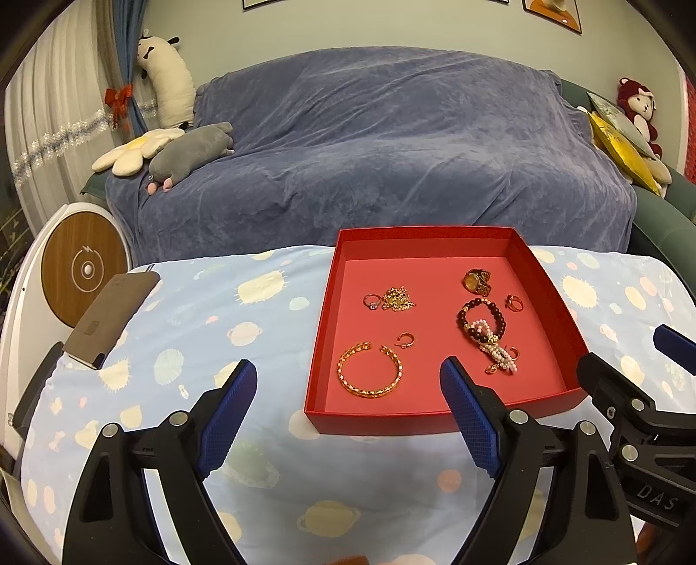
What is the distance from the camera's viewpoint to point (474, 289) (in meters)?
0.295

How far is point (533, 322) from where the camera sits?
0.828 feet

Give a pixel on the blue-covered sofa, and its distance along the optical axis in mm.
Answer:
(392, 144), 838 mm

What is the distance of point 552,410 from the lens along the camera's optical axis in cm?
16.6

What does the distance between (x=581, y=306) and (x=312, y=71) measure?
1.391 meters

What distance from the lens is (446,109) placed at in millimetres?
893

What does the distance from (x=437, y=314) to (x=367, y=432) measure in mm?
150

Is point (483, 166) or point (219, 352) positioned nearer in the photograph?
point (219, 352)

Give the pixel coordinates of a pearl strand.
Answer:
(496, 350)

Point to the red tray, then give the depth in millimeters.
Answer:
[418,420], 167 millimeters

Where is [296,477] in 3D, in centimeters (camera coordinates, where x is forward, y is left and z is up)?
(17.2, 4.1, -14.4)

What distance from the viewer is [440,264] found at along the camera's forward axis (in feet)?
1.127

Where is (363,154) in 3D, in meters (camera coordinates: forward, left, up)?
(0.772, -0.043, 0.436)

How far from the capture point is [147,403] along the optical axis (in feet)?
0.708

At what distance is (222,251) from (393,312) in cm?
78.1

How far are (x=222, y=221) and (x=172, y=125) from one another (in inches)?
42.44

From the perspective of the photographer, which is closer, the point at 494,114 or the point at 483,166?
the point at 483,166

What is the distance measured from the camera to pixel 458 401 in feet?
0.291

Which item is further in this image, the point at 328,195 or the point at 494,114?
the point at 494,114

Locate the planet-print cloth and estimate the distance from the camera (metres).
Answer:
(261,435), 0.199 metres

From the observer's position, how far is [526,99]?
851 mm
